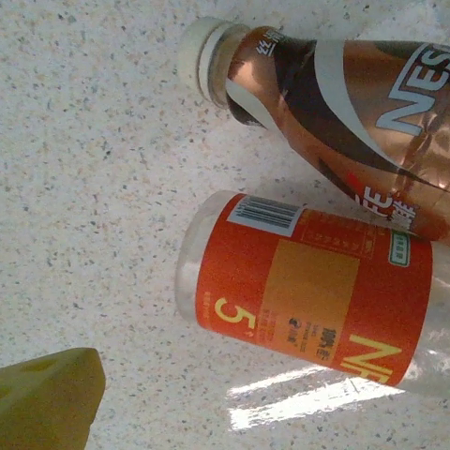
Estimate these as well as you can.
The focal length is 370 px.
Question: You're trying to reach the white cap. Move left or right? Answer in a sentence.
Answer: Pretty sure it's left.

Question: Find the gripper displacement, left-right and up-down in the camera view, that aligns it with the bottle at column 449, row 141. Use millimetres. Reply in plain English.
Answer: 45 millimetres to the right and 50 millimetres up in the gripper frame.

Question: To have my jaws aim straight at the white cap, which way in my camera view: up or down? Answer in a sentence.
Answer: That's a move up.

Question: how far till the fingertips are even with the white cap
Use millimetres. Tell me briefly.
Answer: 89 millimetres from the fingertips.

